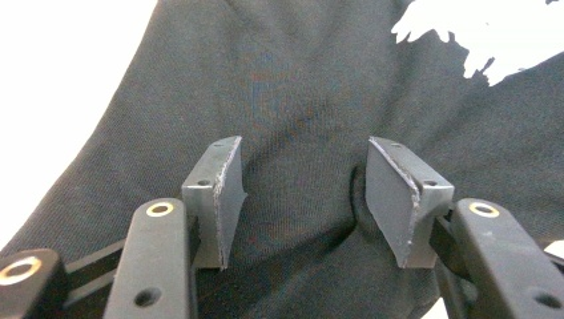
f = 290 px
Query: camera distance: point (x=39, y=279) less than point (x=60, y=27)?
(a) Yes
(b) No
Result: (a)
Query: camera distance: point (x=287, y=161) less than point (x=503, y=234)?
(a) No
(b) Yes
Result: (a)
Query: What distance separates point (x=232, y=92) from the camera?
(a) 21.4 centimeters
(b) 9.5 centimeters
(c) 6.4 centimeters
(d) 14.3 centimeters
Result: (d)
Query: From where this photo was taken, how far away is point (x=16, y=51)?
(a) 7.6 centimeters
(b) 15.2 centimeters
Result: (b)
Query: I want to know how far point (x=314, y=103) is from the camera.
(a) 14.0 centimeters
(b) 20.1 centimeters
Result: (a)
